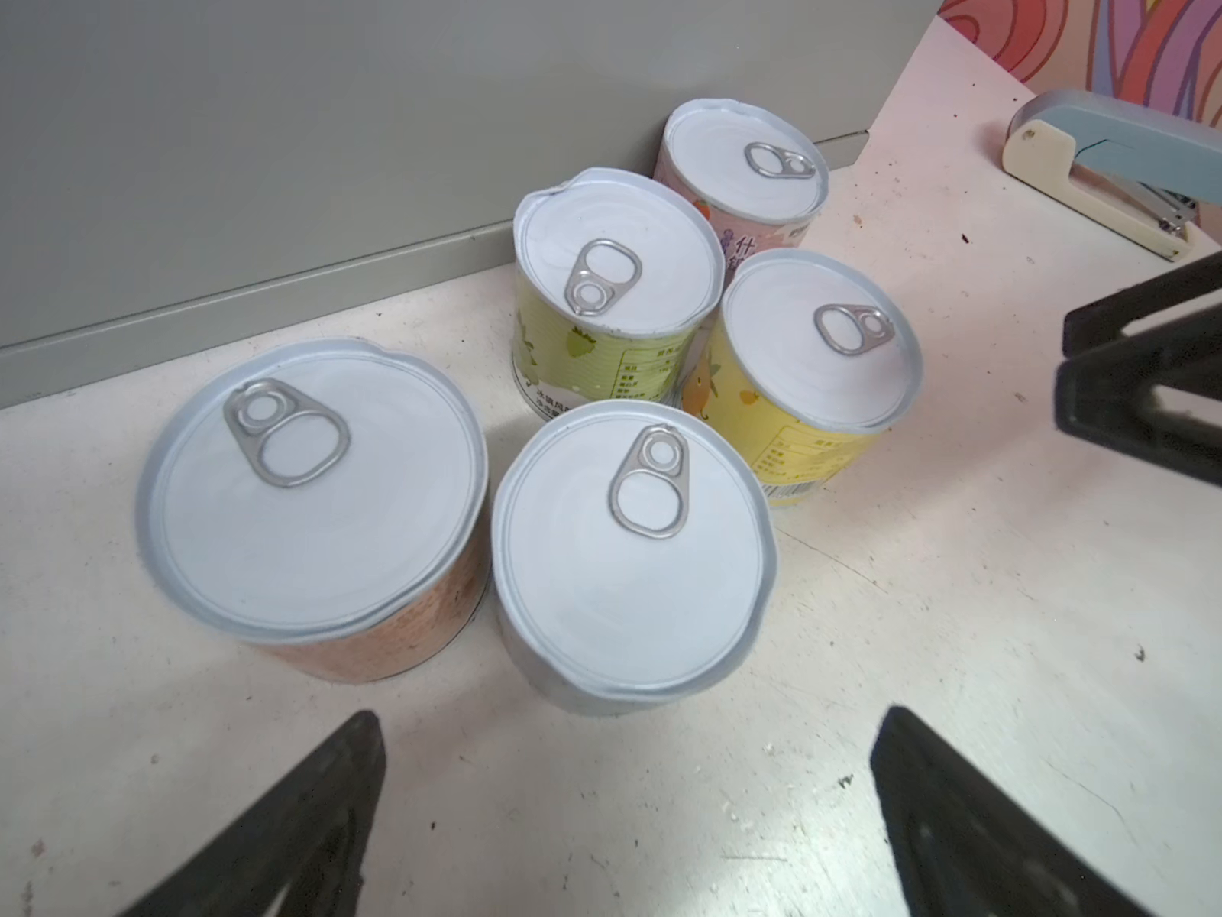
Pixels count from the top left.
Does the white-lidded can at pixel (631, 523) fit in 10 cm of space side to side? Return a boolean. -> True
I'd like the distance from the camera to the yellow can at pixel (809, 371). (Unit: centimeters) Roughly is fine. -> About 17 cm
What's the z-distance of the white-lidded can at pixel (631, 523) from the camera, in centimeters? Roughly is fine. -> About 13 cm
